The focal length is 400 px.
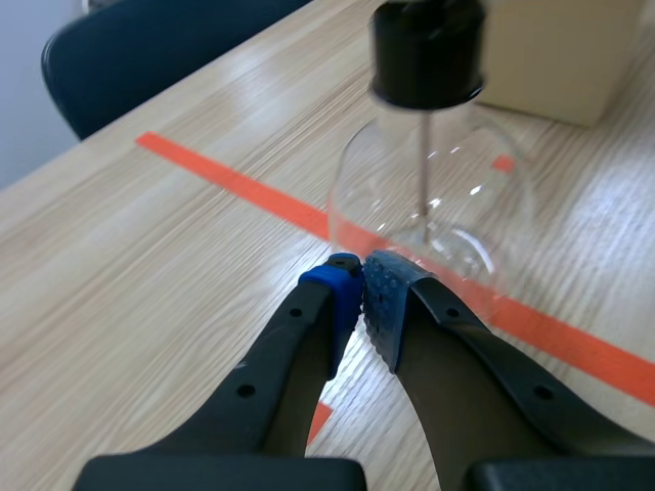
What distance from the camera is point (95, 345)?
24.3 centimetres

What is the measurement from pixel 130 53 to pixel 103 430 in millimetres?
448

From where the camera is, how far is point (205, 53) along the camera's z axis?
51.9cm

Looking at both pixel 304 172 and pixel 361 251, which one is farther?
pixel 304 172

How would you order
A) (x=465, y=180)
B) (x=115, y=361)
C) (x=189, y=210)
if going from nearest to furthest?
(x=115, y=361) → (x=465, y=180) → (x=189, y=210)

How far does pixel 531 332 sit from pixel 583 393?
0.034 meters

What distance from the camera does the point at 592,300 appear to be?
20.1 centimetres

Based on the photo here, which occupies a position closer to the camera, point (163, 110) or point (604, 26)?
point (604, 26)

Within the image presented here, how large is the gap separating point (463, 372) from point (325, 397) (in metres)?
0.128

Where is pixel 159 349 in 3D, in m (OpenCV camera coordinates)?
(-0.100, 0.055, 0.232)

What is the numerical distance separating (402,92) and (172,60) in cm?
47.0

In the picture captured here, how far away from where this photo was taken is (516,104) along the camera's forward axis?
31.0 cm

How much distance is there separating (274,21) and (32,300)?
1.570 ft

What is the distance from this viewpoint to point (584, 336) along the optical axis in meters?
0.190

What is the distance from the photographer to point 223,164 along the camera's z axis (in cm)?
34.4

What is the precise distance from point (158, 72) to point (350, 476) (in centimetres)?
55.3

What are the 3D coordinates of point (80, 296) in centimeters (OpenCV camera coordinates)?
(-17.2, 2.9, 27.4)

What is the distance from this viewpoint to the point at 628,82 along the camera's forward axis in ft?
1.017

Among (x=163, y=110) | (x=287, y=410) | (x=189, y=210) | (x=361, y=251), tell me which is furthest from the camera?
(x=163, y=110)

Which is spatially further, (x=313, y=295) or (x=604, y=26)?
(x=604, y=26)

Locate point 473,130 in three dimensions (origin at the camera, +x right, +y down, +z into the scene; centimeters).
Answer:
(11.0, -9.6, 31.0)

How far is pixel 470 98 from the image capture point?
136mm

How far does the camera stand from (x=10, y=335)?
263 mm
